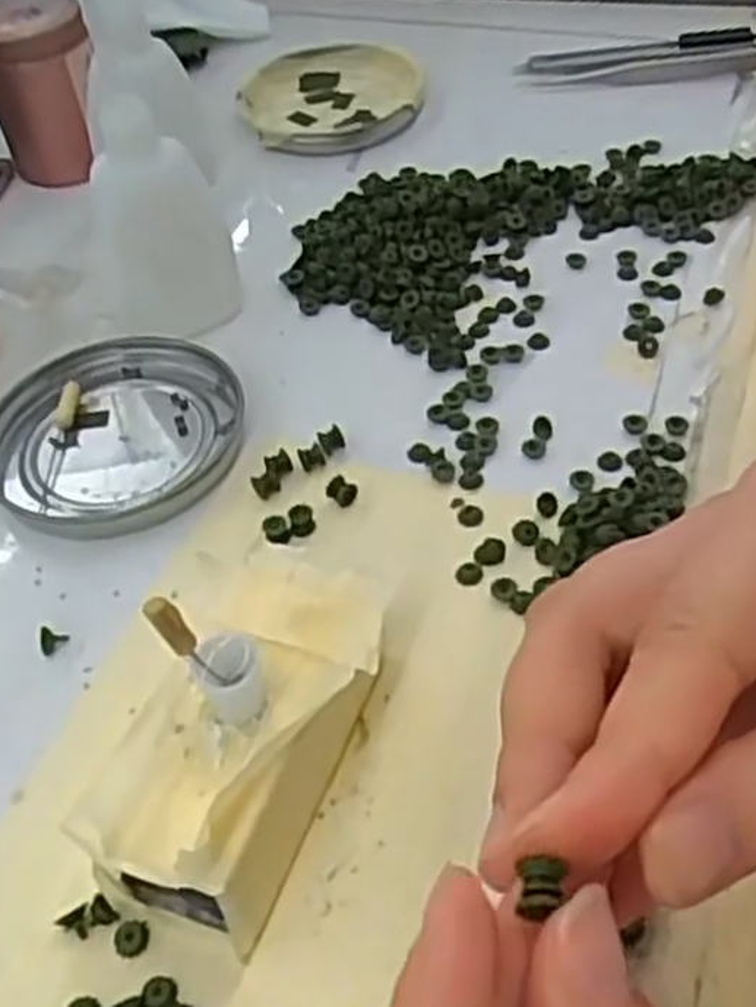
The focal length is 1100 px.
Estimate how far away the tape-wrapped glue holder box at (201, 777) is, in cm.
23.8
